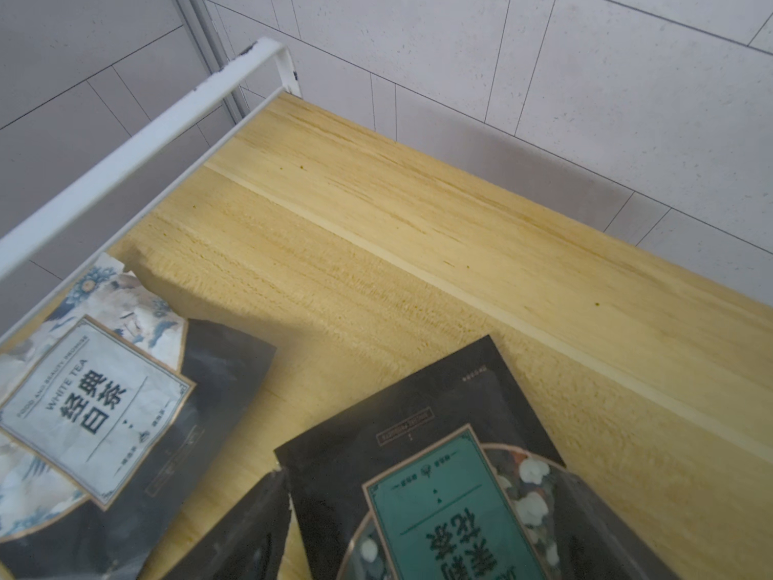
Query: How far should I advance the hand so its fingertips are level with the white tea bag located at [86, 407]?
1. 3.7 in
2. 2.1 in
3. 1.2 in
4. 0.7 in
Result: 4
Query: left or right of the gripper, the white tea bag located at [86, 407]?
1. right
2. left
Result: 2
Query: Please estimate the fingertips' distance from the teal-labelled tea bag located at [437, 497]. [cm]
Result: 0.5 cm
